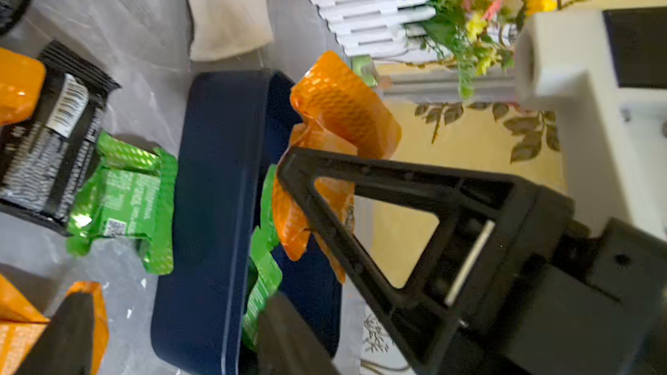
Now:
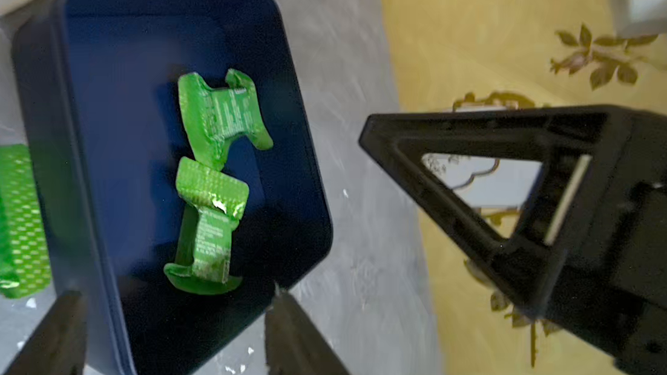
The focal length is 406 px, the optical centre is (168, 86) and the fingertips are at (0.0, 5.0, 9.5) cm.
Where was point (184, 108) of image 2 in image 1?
[265, 190]
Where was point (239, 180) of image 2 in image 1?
[278, 266]
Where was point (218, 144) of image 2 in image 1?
[273, 230]
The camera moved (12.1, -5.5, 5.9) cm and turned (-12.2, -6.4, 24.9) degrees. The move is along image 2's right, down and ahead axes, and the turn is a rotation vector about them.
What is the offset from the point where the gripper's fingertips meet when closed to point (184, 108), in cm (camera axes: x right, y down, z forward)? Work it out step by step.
Same point in image 1: (265, 190)
Lens distortion: small
Corrected for the turn = (265, 190) rotated by (12.2, 6.4, -24.9) degrees = (328, 45)
Parallax in x = 328 - 184 = 144 px
Pixels from centre = 328 - 168 = 160 px
Depth = (focal length * move right - pixels from centre * move ahead) / parallax = (406 * 12.1 - 160 * 5.9) / 144 = (4912.6 - 944) / 144 = 3968.6 / 144 = 27.6 cm
Right of the camera = (x - centre x) * depth / focal length = (184 - 168) * 27.6 / 406 = 1.1 cm
Down from the camera = (y - centre y) * depth / focal length = (108 - 86) * 27.6 / 406 = 1.5 cm
From the fingertips = (right, down, depth) - fingertips = (1.1, 1.5, 27.6) - (0.0, 5.0, 9.5) = (1.1, -3.5, 18.1) cm
Between the fingers? no
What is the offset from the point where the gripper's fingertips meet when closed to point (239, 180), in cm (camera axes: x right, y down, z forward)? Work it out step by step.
Same point in image 1: (278, 266)
Lens distortion: small
Corrected for the turn = (278, 266) rotated by (12.2, 6.4, -24.9) degrees = (367, 108)
Parallax in x = 367 - 239 = 128 px
Pixels from centre = 367 - 168 = 199 px
Depth = (focal length * move right - pixels from centre * move ahead) / parallax = (406 * 12.1 - 199 * 5.9) / 128 = (4912.6 - 1174.1) / 128 = 3738.5 / 128 = 29.2 cm
Right of the camera ≈ 5.1 cm
Down from the camera ≈ 6.3 cm
From the fingertips = (right, down, depth) - fingertips = (5.1, 6.3, 29.2) - (0.0, 5.0, 9.5) = (5.1, 1.3, 19.7) cm
Between the fingers? no
